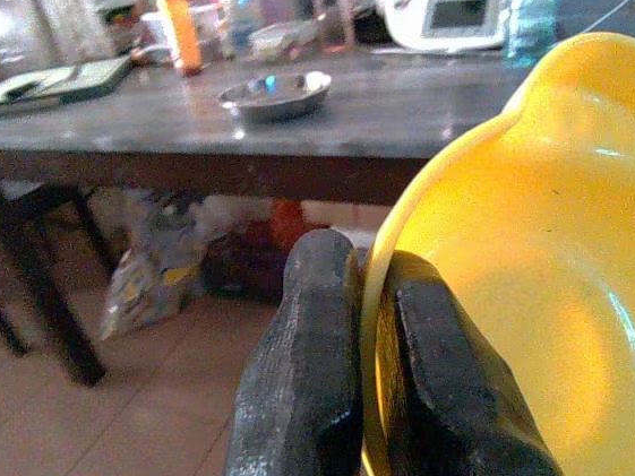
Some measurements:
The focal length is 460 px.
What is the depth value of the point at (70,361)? 1147 millimeters from the camera.
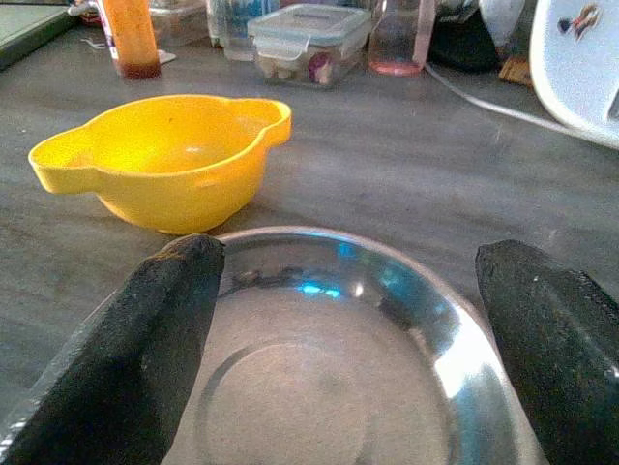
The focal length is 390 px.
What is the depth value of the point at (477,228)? 250 millimeters from the camera.
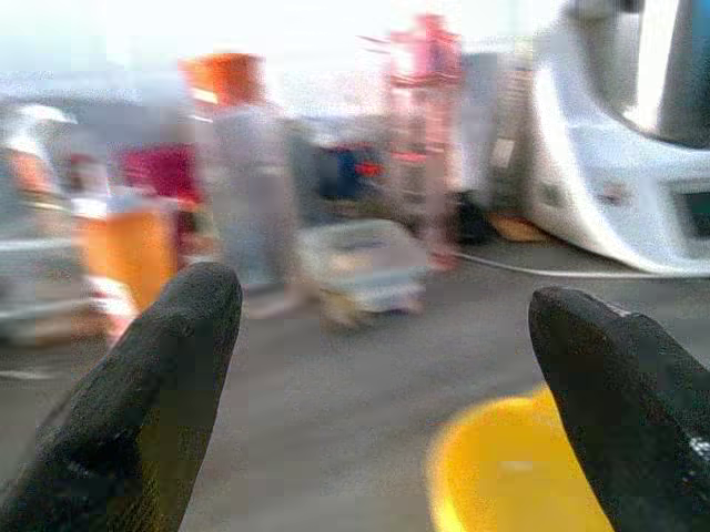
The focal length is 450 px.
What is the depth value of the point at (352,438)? 283 millimeters from the camera.
